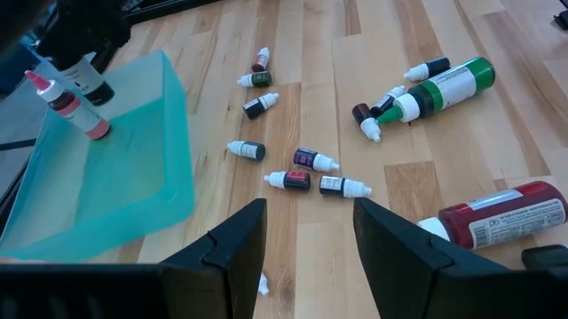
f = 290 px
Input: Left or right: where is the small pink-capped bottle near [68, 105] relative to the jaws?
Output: left
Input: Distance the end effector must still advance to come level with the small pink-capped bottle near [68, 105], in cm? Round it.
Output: ~29 centimeters
